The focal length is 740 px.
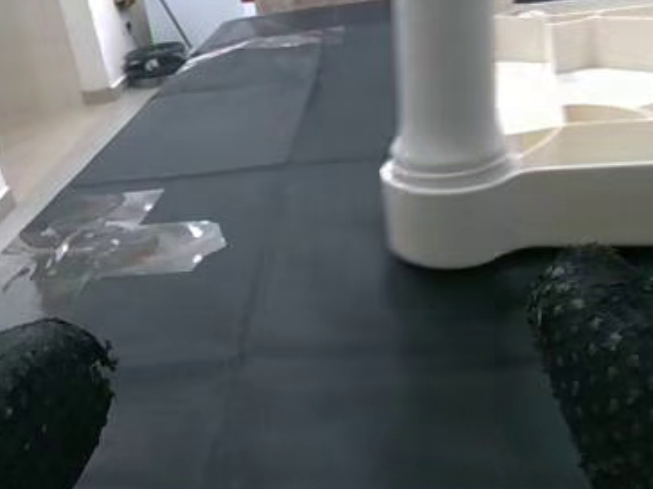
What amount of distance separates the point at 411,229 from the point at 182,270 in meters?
0.104

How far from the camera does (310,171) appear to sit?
0.418 meters

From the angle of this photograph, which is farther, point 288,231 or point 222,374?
point 288,231

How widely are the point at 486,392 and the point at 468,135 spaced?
0.323 feet

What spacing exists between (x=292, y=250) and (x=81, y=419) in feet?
0.794

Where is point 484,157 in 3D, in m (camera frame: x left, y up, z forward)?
(-0.059, 0.033, 0.279)

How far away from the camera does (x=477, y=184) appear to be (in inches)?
11.02

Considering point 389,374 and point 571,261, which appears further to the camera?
point 389,374

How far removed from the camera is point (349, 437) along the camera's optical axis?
0.216m

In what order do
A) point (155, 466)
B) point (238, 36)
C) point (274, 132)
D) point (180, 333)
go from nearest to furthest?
point (155, 466) < point (180, 333) < point (274, 132) < point (238, 36)

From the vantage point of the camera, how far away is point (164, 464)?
21.2cm

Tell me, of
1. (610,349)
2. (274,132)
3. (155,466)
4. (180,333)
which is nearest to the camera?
(610,349)

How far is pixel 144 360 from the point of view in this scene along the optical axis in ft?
0.862

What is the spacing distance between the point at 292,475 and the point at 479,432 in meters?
0.055

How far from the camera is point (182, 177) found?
1.434ft

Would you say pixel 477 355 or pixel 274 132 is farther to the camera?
pixel 274 132

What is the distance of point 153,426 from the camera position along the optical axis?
22.8 centimetres

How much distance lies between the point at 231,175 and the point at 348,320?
18.4 cm

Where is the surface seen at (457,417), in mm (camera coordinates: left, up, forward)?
(-39, -51, 218)

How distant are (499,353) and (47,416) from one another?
0.614ft

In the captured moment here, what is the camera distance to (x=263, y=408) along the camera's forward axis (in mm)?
232

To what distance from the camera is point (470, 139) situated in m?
0.277

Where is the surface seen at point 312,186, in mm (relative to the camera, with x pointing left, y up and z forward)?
(7, 32, 398)
